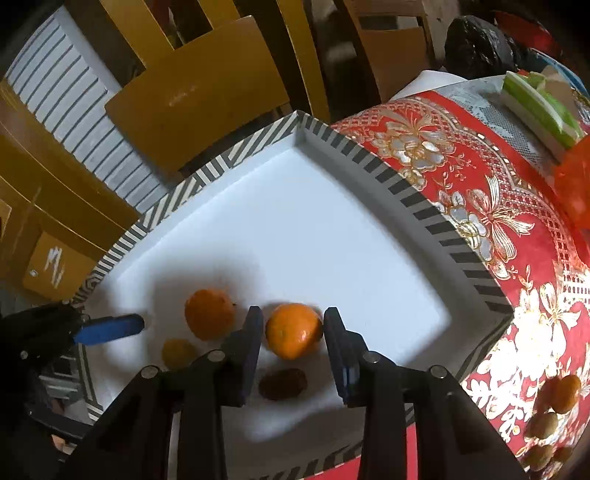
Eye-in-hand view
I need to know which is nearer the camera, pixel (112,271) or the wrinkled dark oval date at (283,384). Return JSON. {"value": "wrinkled dark oval date at (283,384)"}
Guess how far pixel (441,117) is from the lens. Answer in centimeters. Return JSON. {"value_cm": 17.8}
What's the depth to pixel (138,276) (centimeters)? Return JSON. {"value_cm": 19.1}
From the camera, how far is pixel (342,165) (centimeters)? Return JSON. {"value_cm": 16.6}
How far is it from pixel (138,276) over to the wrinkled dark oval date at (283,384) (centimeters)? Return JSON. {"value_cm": 17.8}
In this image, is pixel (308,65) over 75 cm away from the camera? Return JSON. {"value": false}
